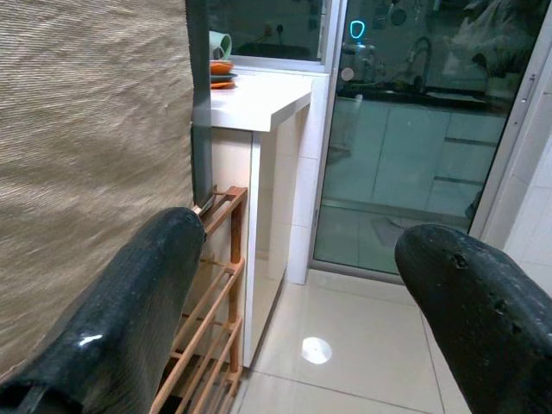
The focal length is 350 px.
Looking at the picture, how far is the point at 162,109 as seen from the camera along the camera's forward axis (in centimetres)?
39.2

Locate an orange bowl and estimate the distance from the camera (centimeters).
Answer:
(222, 67), 92.5 centimeters

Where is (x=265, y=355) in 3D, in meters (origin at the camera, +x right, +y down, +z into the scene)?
(-0.028, 0.439, 0.988)

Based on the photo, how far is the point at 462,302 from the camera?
74 millimetres

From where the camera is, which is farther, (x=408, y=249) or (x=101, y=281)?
(x=408, y=249)

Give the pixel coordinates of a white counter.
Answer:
(259, 98)

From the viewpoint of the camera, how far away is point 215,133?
679mm

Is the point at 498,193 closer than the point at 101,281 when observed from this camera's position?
No

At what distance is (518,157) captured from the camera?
39.00 inches

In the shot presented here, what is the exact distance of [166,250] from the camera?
76 millimetres

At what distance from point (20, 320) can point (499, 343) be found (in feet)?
1.051

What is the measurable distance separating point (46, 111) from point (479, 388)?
298 millimetres

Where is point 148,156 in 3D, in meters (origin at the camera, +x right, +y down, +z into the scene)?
(-0.137, -0.049, 0.379)

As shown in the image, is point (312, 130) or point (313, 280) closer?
point (312, 130)

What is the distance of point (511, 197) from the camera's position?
1.003 m

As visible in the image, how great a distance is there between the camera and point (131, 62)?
0.332 m

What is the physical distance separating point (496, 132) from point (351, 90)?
45.3cm

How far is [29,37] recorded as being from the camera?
238mm

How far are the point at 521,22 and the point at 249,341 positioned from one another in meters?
1.116
